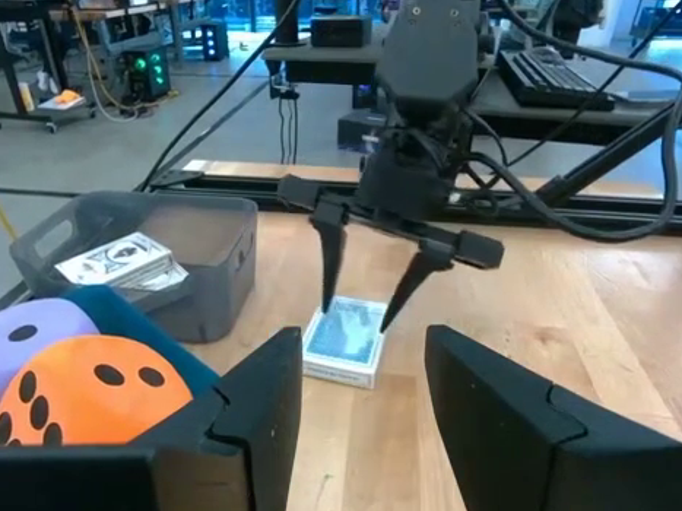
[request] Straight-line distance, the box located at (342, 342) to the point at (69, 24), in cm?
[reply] 455.4
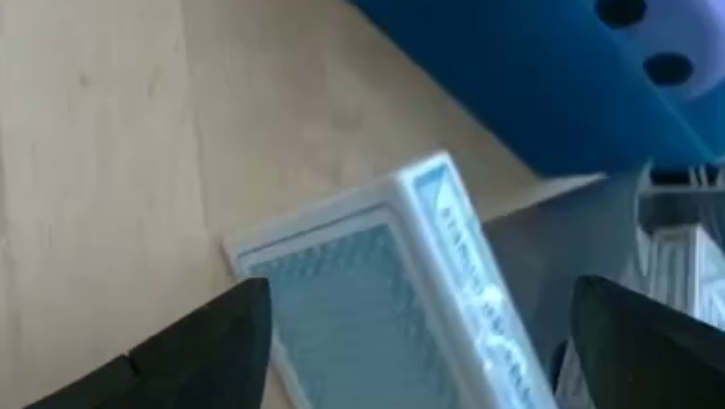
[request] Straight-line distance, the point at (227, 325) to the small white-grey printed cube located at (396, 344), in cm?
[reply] 5.3
